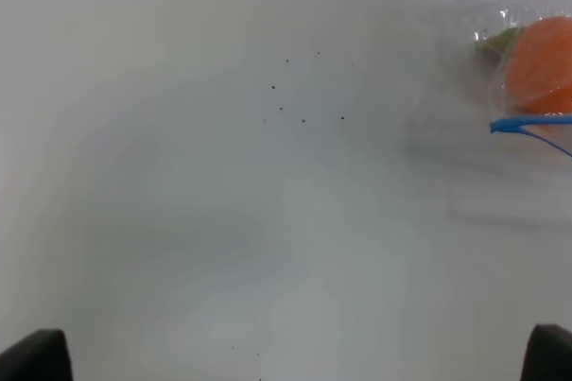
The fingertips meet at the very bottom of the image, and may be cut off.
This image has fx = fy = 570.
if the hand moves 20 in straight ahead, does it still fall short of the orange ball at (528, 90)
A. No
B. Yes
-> A. No
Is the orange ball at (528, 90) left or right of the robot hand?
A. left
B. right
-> B. right
